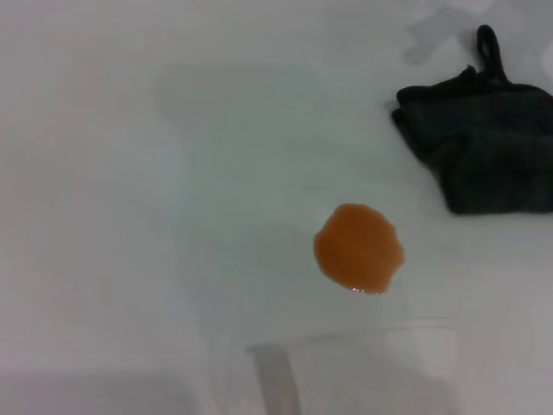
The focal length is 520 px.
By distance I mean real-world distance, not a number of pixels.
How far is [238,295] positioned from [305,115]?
4.81 inches

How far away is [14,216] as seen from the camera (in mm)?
260

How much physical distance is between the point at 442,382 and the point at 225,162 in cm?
15.9

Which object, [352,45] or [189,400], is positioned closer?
[189,400]

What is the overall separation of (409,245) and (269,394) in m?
0.111

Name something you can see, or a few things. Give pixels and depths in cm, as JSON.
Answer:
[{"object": "rag", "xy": [483, 146], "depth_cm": 29.6}]

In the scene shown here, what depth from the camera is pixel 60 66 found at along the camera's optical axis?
1.006 feet

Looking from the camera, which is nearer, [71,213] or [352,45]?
[71,213]

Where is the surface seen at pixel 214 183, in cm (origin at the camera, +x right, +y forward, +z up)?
(-3.1, 28.7, 1.5)

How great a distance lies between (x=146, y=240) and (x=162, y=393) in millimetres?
74

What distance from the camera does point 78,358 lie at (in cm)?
23.4

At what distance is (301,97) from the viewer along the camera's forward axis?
12.83 inches

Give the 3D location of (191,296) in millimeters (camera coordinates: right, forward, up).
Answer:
(-38, 255, -42)

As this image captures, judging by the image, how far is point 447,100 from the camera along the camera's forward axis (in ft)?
1.059

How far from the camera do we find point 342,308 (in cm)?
26.5

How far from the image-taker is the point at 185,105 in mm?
308

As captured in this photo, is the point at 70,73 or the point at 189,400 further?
the point at 70,73

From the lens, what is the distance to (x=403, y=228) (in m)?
0.293
